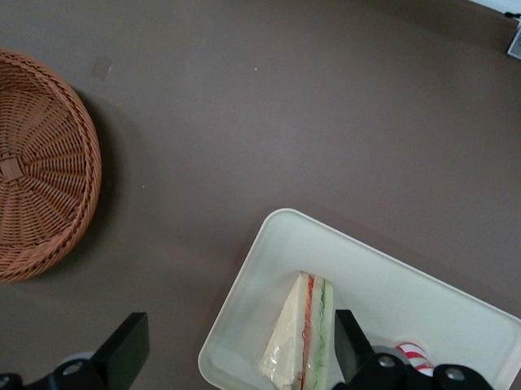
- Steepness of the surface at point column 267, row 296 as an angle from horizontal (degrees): 0
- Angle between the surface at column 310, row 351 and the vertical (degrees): 45
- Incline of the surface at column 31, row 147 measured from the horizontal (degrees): 2
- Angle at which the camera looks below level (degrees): 86
